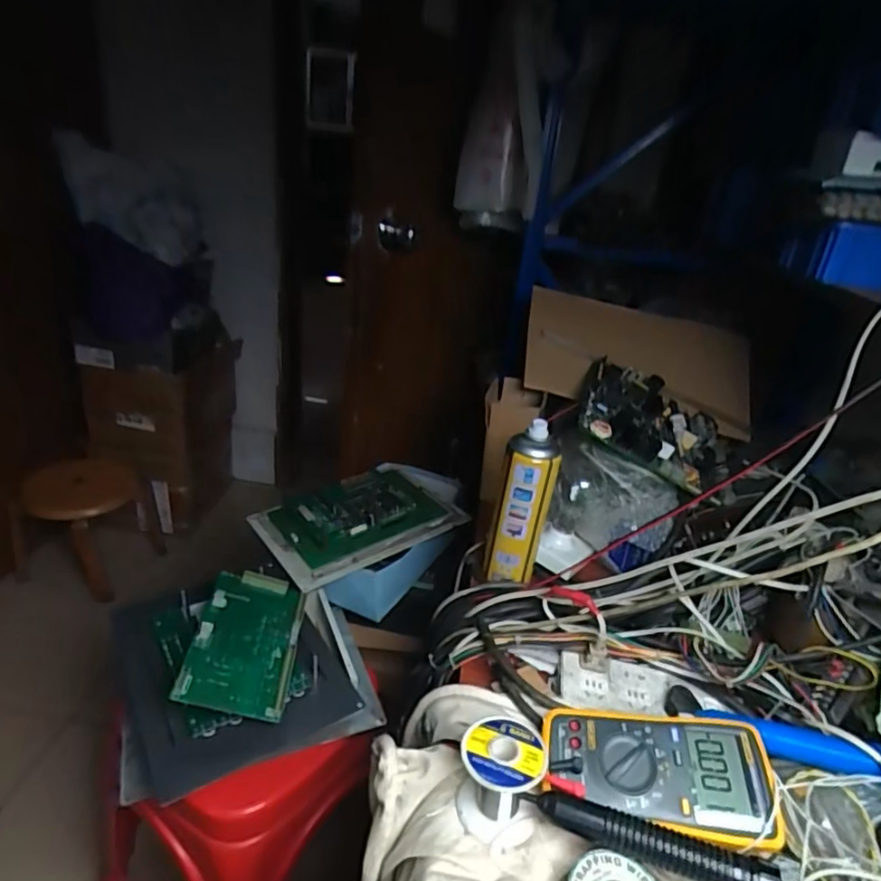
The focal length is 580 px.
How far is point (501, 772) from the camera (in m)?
0.42
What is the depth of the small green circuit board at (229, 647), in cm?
70.8
